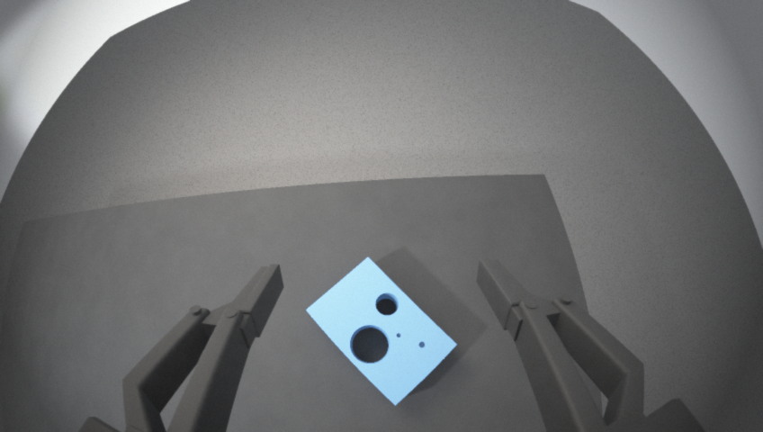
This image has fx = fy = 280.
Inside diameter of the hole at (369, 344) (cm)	4
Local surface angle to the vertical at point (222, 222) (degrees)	90
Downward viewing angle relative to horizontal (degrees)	62
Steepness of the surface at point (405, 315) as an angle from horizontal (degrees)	0
